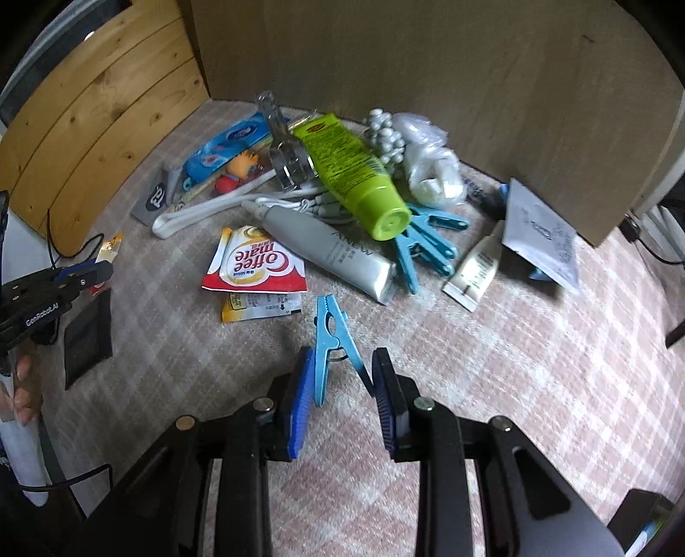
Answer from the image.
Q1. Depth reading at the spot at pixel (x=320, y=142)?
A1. Approx. 188 millimetres.

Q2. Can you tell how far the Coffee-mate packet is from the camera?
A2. Approx. 155 millimetres.

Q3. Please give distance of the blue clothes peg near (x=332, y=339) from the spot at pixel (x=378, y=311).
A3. Approx. 49 millimetres.

